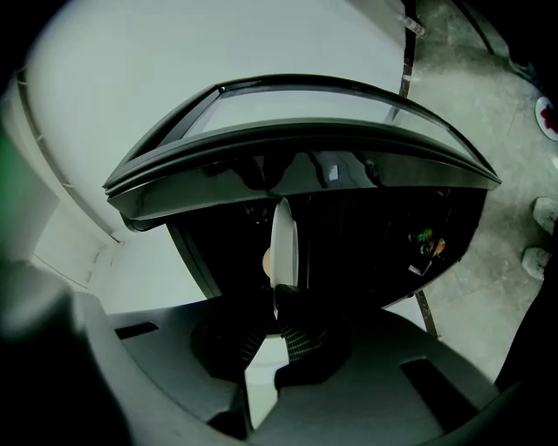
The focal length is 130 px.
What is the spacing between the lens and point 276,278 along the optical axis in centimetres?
11.0

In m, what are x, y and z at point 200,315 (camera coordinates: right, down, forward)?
(-0.042, 0.049, 0.054)

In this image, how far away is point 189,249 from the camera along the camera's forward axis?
14.4 cm

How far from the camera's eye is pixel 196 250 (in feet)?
0.489

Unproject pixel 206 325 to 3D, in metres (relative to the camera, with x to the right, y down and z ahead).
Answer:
(-0.036, 0.050, 0.049)

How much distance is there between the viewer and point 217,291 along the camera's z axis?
17.5 cm

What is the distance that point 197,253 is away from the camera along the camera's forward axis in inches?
5.92

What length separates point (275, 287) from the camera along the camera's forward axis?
107 millimetres

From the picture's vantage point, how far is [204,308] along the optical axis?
0.196 feet

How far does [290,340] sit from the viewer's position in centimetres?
8.1

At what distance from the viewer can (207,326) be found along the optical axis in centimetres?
4.8
